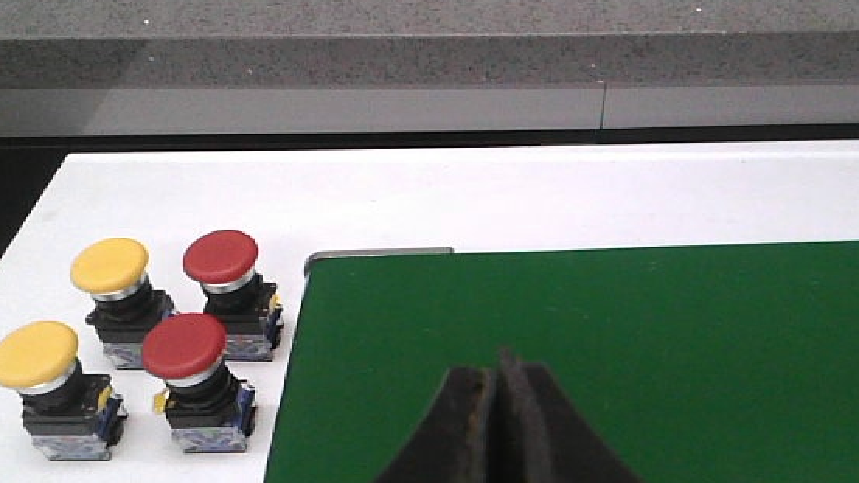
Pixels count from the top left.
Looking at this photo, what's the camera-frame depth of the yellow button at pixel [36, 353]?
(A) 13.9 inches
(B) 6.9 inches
(A) 13.9 inches
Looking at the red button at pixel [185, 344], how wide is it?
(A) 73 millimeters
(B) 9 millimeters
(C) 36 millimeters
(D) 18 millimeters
(C) 36 millimeters
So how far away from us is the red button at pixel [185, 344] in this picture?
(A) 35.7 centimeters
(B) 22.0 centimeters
(A) 35.7 centimeters
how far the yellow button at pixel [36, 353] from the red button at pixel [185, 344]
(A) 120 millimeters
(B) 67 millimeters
(B) 67 millimeters
